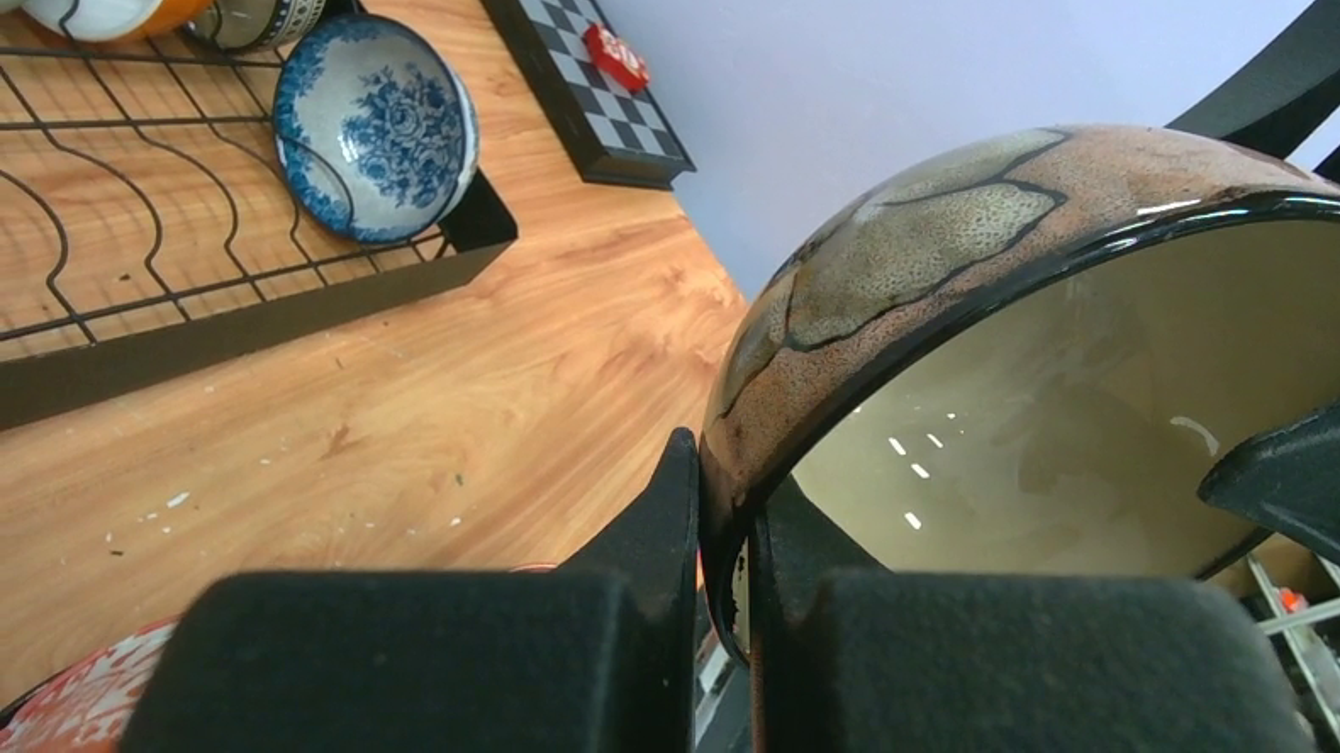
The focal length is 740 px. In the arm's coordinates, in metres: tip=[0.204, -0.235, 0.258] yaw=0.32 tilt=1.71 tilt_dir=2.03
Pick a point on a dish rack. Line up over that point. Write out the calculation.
Dish rack: at (172, 268)
Spot straight below the gripper: below the image
Gap right in the image ≈ -0.131 m
Gap up in the image ≈ 0.180 m
Image right, in the arm's axes = (cos(yaw), sin(yaw)) = (cos(0.32), sin(0.32)) = (0.949, 0.315)
Image up, in the arm's axes = (-sin(yaw), cos(yaw)) = (-0.315, 0.949)
Move = gap right × image right + gap up × image up = -0.131 × (0.949, 0.315) + 0.180 × (-0.315, 0.949) = (-0.181, 0.130) m
Target = tip + move = (0.204, -0.235) + (-0.181, 0.130) = (0.023, -0.105) m
Distance to move = √((-0.181)² + 0.130²) = 0.223 m
Already lined up (within 0.02 m)? 0.223 ≥ 0.02, so no
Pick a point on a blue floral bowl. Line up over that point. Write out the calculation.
Blue floral bowl: at (372, 109)
Spot straight below the gripper: below the image
Gap right in the image ≈ -0.116 m
Gap up in the image ≈ 0.313 m
Image right, in the arm's axes = (cos(yaw), sin(yaw)) = (cos(0.32), sin(0.32)) = (0.949, 0.315)
Image up, in the arm's axes = (-sin(yaw), cos(yaw)) = (-0.315, 0.949)
Move = gap right × image right + gap up × image up = -0.116 × (0.949, 0.315) + 0.313 × (-0.315, 0.949) = (-0.209, 0.260) m
Target = tip + move = (0.204, -0.235) + (-0.209, 0.260) = (-0.005, 0.025) m
Distance to move = √((-0.209)² + 0.260²) = 0.334 m
Already lined up (within 0.02 m)? 0.334 ≥ 0.02, so no
